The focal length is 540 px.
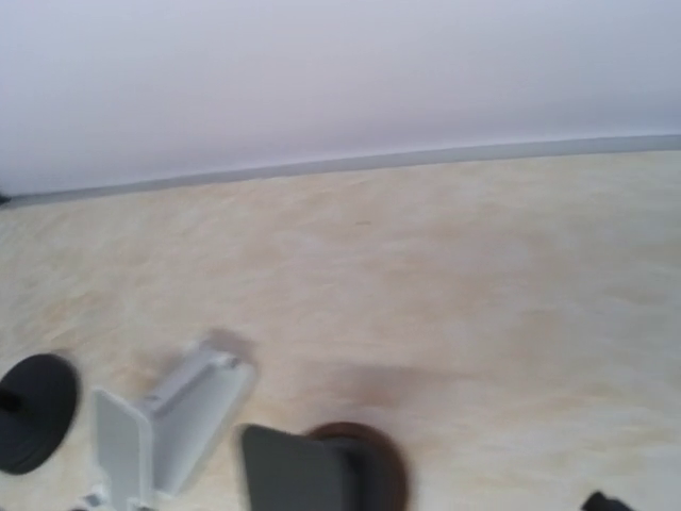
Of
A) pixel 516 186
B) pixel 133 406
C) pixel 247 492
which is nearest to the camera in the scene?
pixel 247 492

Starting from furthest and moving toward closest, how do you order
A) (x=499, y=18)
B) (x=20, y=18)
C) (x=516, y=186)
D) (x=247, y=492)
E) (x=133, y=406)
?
(x=20, y=18), (x=516, y=186), (x=499, y=18), (x=133, y=406), (x=247, y=492)

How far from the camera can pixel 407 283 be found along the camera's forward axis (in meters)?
0.39

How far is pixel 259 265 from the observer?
0.45 metres

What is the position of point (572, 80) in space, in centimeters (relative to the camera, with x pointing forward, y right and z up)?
(39.1, 18.5, 13.7)

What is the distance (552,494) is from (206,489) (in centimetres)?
22.0

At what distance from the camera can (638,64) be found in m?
0.36

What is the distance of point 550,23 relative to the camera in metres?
0.36

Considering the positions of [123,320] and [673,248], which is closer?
[673,248]

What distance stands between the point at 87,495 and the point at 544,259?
0.38 metres

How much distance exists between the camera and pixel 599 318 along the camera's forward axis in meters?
0.32

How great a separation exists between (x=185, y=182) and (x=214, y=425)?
302mm

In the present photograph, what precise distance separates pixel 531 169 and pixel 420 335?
166 millimetres

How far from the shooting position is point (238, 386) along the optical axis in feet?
1.26

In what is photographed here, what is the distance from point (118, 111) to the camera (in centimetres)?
54.6

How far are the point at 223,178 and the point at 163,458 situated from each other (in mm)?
298

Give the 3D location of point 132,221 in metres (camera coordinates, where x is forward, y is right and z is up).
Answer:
(0.559, -0.217, 0.036)

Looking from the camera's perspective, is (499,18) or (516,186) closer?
(499,18)

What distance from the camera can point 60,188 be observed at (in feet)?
2.28

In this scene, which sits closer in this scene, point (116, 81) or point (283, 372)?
point (283, 372)

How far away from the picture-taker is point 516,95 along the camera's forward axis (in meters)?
0.42

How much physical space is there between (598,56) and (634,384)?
9.41 inches

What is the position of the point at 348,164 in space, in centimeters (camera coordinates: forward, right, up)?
(50.9, 1.3, 8.6)
